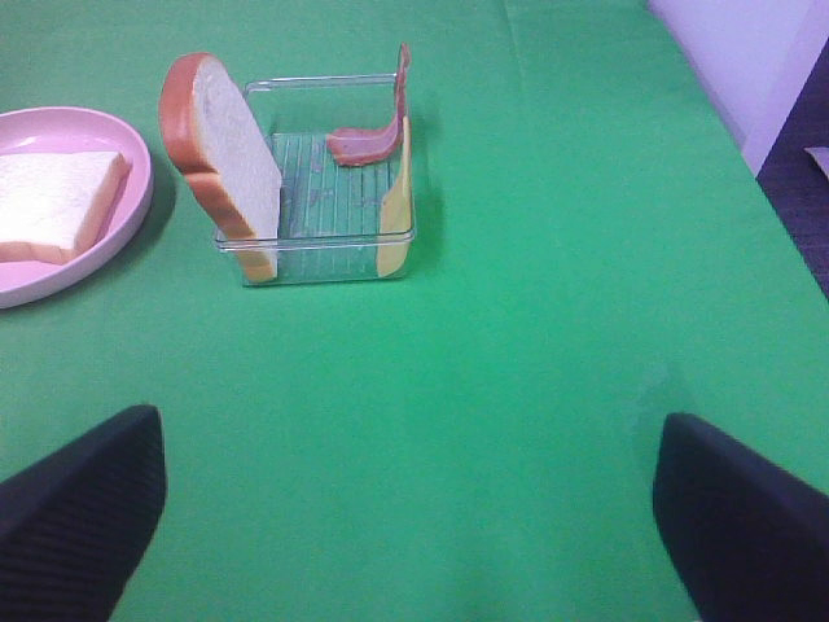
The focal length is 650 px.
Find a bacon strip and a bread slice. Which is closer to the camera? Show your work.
Bacon strip: at (355, 145), depth ~ 54.0 cm
Bread slice: at (211, 135), depth ~ 39.0 cm
Comparison: 39.0 < 54.0
Closer to the camera: bread slice
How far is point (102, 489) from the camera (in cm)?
9.6
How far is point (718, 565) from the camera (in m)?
0.102
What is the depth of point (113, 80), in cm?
62.4
